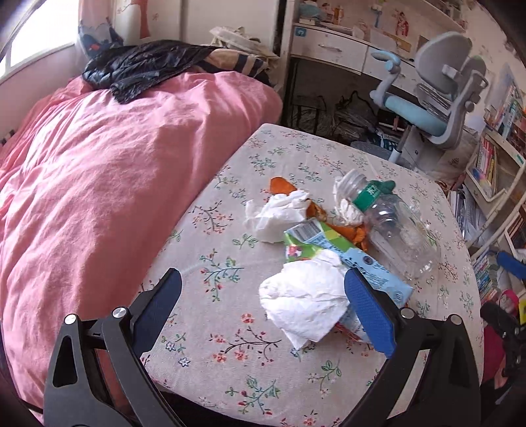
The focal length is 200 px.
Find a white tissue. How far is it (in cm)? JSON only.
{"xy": [267, 223], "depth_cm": 24.1}
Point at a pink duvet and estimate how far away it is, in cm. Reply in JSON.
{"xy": [99, 178], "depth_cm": 20.3}
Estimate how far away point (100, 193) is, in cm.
18.8
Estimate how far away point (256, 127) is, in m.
0.442
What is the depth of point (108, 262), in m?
0.172
